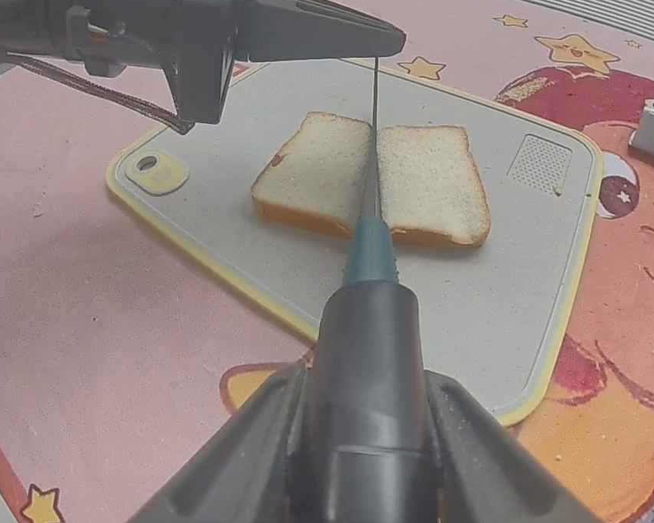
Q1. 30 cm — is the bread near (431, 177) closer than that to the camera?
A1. yes

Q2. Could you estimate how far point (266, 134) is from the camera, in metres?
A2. 0.237 m

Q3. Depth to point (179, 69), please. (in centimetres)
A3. 12.4 cm

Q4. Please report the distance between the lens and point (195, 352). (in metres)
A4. 0.163 m

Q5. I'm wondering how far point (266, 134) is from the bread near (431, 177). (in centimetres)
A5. 10.7 cm

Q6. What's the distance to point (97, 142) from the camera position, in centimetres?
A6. 25.0 cm

